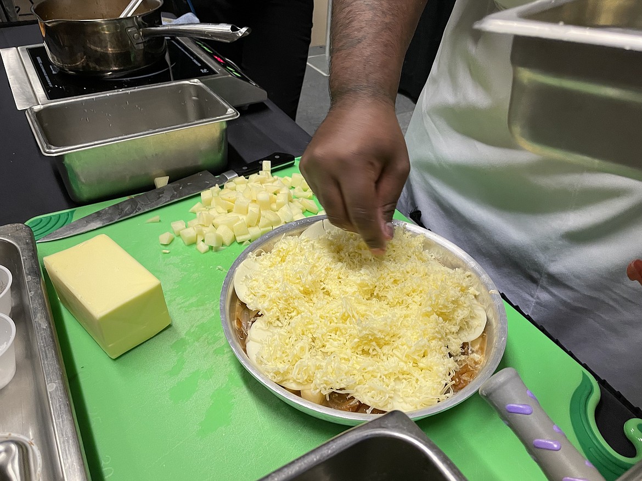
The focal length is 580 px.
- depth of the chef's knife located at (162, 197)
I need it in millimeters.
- 724 millimeters
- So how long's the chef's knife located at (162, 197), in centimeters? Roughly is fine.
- 33 centimeters
